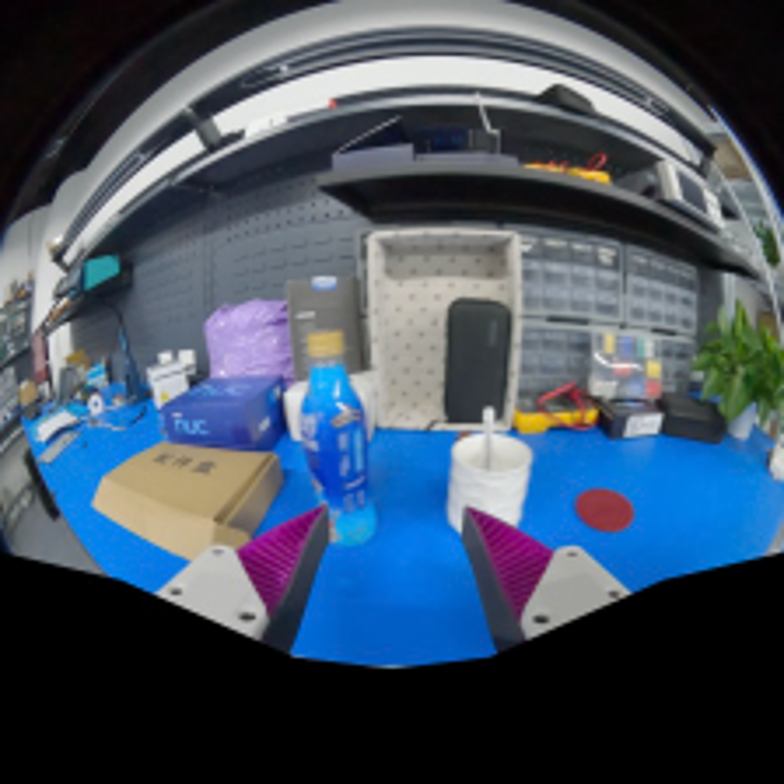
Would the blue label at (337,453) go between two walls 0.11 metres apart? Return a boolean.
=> True
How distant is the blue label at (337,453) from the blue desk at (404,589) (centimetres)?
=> Around 14.2 centimetres.
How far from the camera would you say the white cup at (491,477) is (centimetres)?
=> Around 25.9 centimetres.
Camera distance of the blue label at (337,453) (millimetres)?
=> Around 255 millimetres.
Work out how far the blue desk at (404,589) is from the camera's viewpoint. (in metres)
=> Around 0.236 metres.
